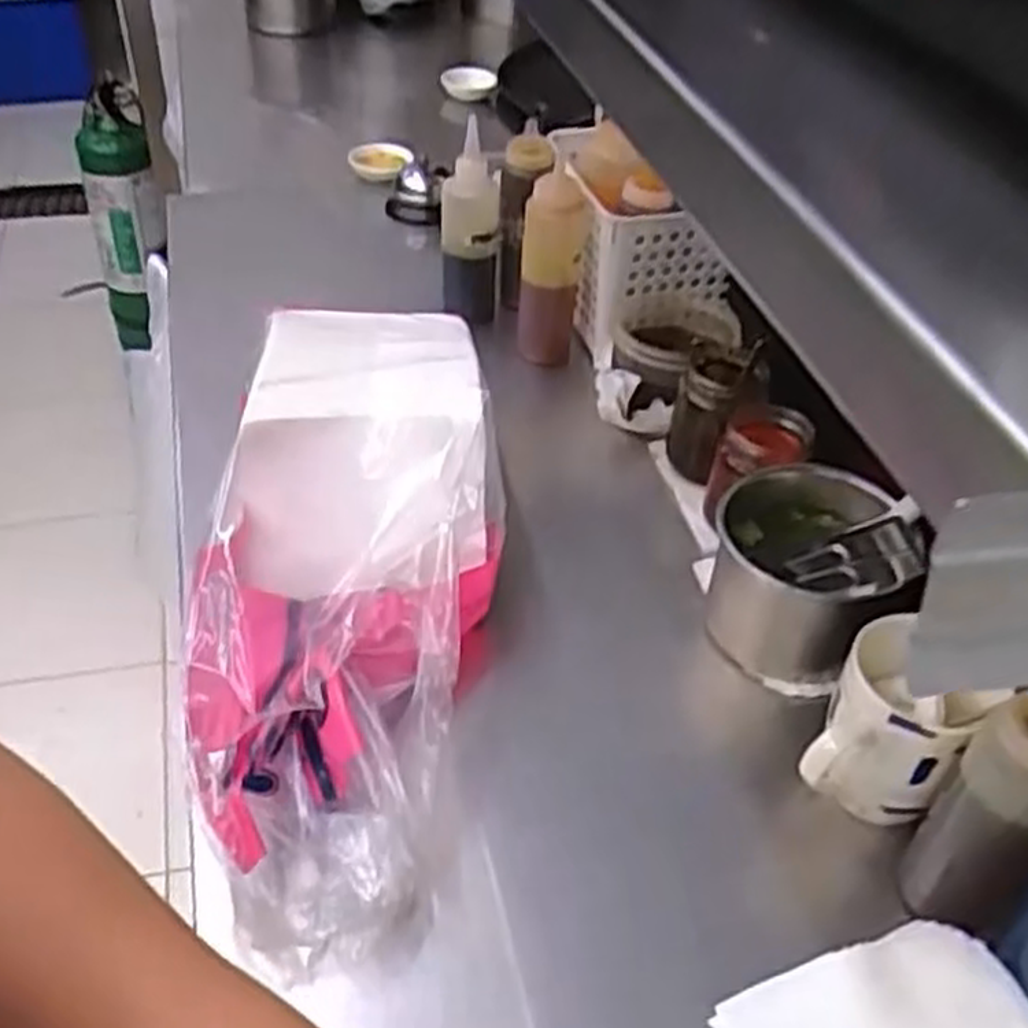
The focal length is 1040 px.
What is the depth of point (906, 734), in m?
0.521
